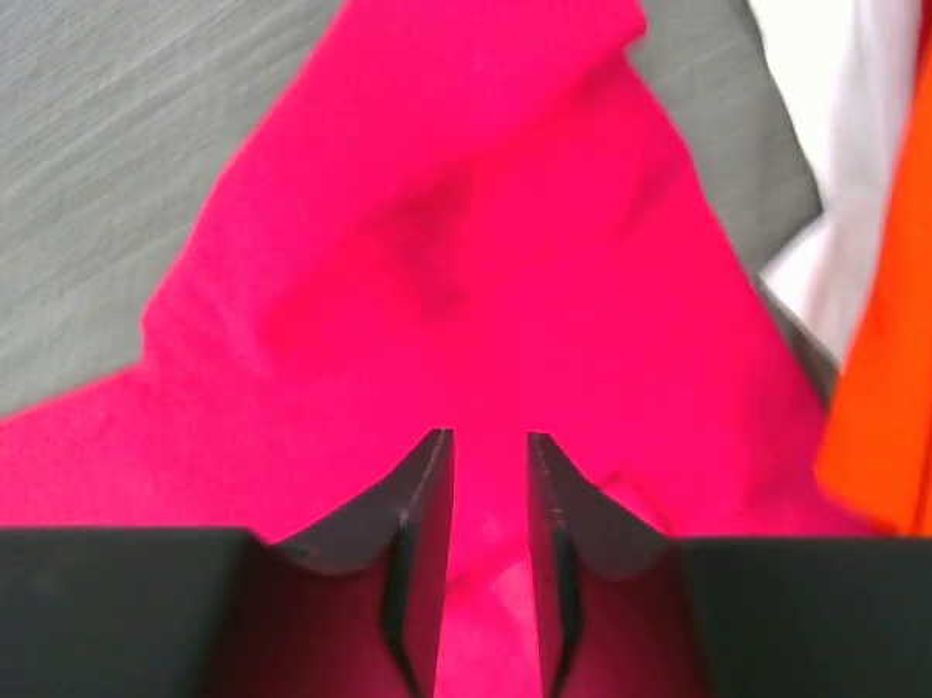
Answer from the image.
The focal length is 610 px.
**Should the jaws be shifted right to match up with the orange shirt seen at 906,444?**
yes

